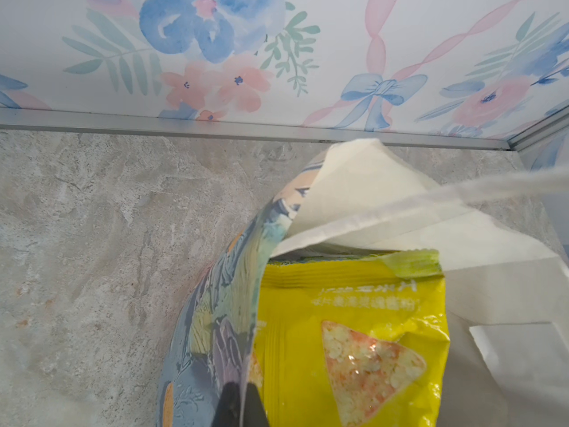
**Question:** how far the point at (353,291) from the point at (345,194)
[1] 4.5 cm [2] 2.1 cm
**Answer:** 1

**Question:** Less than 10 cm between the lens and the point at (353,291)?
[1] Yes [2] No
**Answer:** 2

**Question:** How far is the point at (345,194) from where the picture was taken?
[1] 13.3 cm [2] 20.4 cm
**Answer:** 1

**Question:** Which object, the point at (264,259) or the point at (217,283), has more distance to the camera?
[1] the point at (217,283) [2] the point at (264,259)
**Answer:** 1

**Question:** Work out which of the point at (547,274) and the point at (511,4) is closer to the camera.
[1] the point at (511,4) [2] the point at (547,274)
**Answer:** 2

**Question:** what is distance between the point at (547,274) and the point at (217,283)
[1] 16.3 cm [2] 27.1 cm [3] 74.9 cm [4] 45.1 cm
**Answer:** 1

